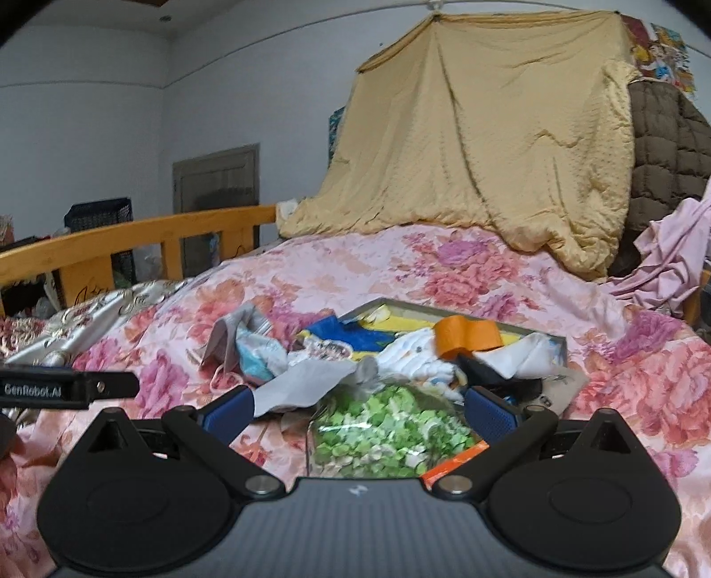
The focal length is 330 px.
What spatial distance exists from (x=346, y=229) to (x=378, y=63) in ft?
2.974

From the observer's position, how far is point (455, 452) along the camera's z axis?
9.64 inches

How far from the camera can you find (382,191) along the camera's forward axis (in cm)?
106.2

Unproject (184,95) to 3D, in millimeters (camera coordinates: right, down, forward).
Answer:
(-1308, -1592, 1815)

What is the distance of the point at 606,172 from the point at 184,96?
2.587 m

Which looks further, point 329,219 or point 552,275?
point 329,219

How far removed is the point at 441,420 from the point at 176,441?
0.799 ft

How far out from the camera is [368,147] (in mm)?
1237

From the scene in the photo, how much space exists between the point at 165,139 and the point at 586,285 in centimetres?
276.9

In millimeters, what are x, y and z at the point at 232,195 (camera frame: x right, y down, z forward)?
(-785, -697, 1841)

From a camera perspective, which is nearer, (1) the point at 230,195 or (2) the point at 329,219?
(2) the point at 329,219

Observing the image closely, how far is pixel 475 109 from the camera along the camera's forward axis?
99.9 centimetres

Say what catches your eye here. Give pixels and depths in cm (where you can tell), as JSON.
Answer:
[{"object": "orange roll", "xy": [467, 336], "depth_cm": 37.2}, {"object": "tray", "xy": [467, 314]}]

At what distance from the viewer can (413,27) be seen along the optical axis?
3.634 ft

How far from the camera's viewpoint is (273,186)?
1690mm

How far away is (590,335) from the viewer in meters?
0.474

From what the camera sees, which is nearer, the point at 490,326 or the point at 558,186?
the point at 490,326

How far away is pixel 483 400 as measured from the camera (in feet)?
0.360
